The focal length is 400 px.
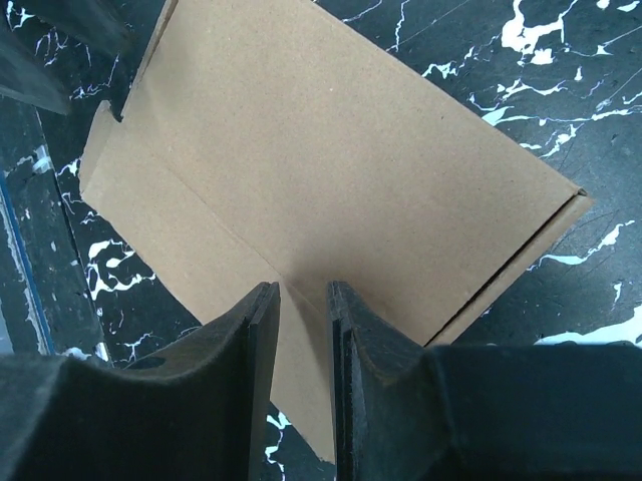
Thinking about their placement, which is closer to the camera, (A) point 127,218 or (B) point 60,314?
(A) point 127,218

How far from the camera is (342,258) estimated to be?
0.150m

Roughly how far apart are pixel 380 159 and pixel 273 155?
4.4 centimetres

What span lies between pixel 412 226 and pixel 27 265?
341 millimetres

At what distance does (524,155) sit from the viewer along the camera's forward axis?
0.394ft

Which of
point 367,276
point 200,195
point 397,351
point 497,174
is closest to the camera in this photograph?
point 397,351

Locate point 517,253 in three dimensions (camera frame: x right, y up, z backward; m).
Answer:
(0.062, -0.003, -0.125)

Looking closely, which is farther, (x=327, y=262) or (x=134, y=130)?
(x=134, y=130)

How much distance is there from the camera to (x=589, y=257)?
0.159 metres

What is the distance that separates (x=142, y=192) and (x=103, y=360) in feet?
0.588

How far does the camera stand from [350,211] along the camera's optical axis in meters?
0.146

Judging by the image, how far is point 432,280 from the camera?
136 millimetres

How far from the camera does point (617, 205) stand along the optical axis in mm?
153

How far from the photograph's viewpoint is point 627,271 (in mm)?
154

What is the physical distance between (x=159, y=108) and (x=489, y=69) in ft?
0.481

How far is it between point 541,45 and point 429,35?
0.046 m

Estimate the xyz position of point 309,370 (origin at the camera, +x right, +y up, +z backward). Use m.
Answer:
(-0.005, -0.051, -0.159)

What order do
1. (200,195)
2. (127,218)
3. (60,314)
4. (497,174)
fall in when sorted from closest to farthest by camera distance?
1. (497,174)
2. (200,195)
3. (127,218)
4. (60,314)

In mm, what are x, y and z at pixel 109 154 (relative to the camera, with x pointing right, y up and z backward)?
(-107, 45, -197)

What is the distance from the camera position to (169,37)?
0.172 metres

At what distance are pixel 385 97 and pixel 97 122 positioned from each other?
0.151 m

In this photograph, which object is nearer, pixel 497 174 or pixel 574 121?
pixel 497 174

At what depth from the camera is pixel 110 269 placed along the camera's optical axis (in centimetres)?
28.3
